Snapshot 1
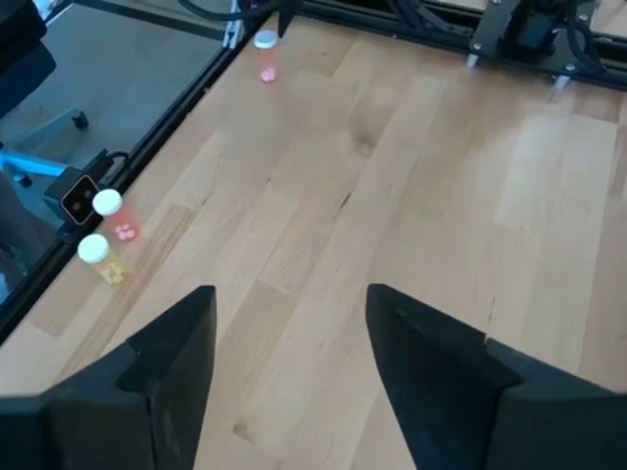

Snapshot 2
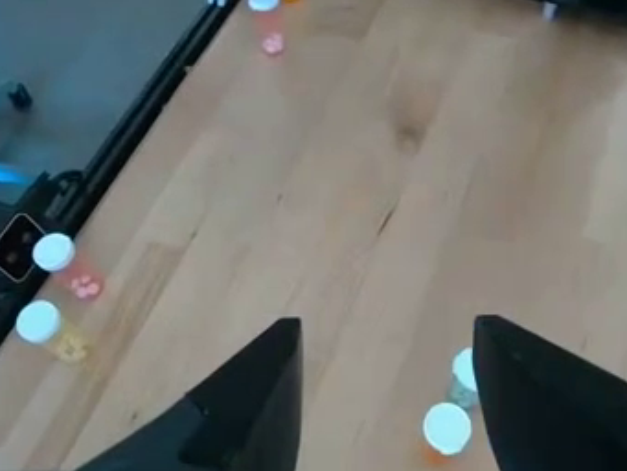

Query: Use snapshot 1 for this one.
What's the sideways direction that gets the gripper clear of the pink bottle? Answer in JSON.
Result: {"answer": "right"}
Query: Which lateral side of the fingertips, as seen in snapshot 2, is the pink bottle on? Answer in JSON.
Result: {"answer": "left"}
